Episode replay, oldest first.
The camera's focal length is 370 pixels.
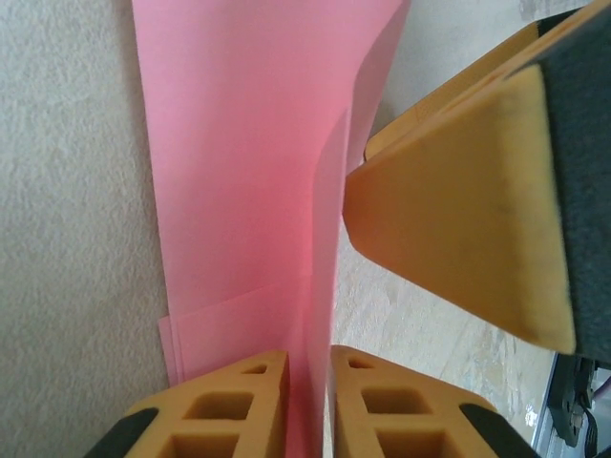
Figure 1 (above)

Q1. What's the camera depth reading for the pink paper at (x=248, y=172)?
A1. 9.2 cm

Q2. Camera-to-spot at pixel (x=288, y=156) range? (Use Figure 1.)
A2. 10.0 cm

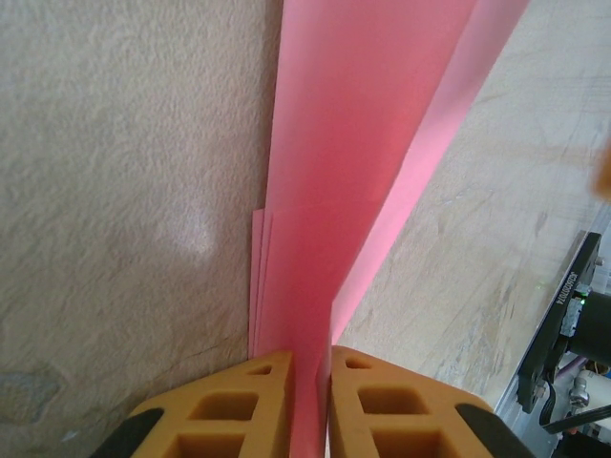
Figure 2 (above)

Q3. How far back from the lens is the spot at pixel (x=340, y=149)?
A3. 8.5 cm

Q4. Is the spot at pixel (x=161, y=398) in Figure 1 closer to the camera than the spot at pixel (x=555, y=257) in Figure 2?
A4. yes

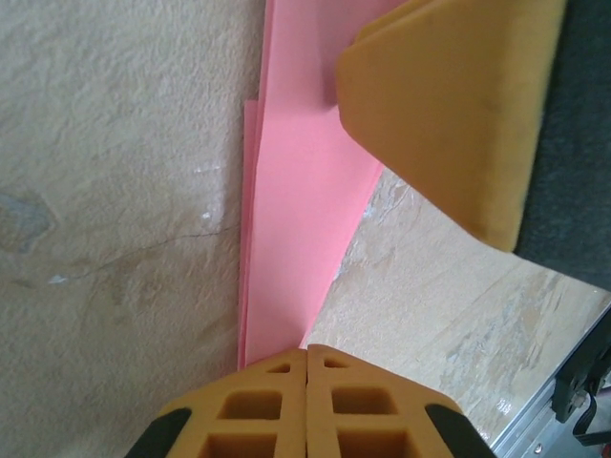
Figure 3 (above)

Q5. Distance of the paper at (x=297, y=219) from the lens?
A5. 8.0 cm

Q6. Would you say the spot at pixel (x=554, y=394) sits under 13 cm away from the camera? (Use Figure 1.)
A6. no

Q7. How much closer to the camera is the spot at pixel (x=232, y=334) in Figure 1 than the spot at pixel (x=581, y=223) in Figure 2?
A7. 26.5 cm

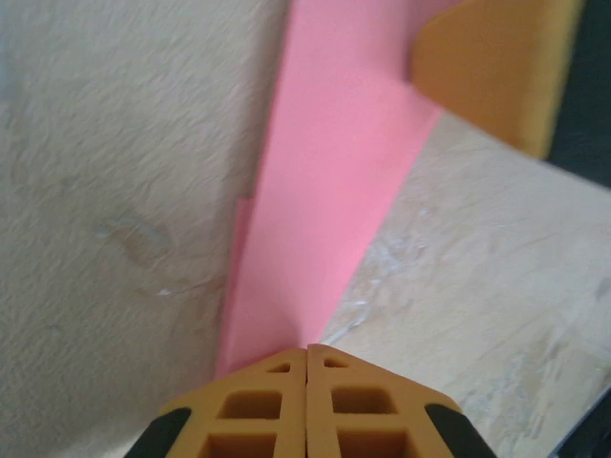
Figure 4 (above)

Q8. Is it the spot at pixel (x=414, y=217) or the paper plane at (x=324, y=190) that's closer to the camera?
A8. the paper plane at (x=324, y=190)

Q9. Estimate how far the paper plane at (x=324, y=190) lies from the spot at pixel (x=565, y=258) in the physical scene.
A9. 16.1 cm

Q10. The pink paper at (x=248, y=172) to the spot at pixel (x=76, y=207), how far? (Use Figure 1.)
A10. 3.8 cm

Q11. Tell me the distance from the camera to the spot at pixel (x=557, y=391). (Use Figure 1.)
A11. 28.7 cm

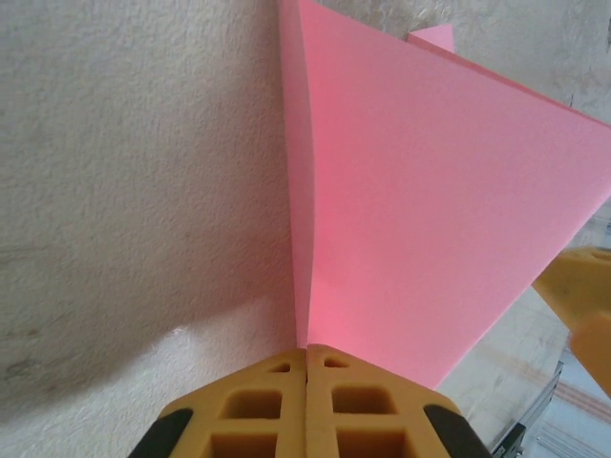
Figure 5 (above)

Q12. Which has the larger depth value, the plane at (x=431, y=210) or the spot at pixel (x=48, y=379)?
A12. the plane at (x=431, y=210)

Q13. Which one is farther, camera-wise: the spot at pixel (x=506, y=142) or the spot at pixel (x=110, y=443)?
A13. the spot at pixel (x=506, y=142)

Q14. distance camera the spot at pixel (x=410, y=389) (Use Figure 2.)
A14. 7.0 cm

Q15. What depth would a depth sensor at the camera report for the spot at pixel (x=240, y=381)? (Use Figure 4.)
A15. 7.3 cm

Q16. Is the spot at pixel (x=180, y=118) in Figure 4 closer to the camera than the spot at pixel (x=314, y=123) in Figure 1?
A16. yes

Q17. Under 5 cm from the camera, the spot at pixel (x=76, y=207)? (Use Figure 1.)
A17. no

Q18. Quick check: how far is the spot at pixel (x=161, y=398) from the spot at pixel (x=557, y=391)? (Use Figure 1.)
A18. 32.9 cm

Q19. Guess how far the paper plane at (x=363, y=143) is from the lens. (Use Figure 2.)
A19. 9.0 cm

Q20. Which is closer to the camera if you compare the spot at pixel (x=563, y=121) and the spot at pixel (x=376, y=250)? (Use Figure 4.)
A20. the spot at pixel (x=563, y=121)

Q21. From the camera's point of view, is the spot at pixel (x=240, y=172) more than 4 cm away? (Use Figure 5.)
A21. yes

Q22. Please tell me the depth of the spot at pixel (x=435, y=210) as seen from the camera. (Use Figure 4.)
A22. 12.1 cm

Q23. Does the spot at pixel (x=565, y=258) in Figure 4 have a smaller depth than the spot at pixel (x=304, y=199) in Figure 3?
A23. no

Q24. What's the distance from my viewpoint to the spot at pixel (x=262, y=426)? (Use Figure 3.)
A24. 5.9 cm

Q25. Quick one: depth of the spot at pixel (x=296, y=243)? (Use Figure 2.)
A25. 8.2 cm

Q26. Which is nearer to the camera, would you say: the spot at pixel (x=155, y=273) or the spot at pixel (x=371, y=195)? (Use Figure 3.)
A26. the spot at pixel (x=155, y=273)

